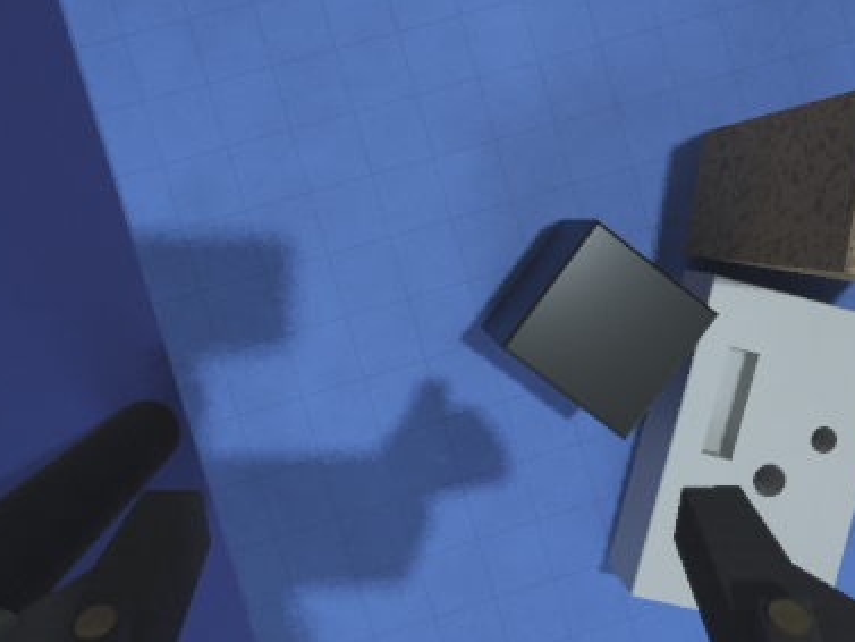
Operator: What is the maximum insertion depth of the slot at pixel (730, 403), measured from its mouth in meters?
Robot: 0.009 meters
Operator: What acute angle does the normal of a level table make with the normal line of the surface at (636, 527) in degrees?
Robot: 89 degrees
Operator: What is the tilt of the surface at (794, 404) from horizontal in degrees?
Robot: 0 degrees
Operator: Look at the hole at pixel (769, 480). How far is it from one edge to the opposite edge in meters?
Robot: 0.011 meters
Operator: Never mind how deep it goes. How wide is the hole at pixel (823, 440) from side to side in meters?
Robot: 0.009 meters
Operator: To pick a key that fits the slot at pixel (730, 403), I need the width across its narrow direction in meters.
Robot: 0.011 meters
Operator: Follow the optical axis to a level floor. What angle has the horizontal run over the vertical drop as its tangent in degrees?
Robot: 8 degrees
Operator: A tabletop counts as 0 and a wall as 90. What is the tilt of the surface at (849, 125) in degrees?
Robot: 90 degrees
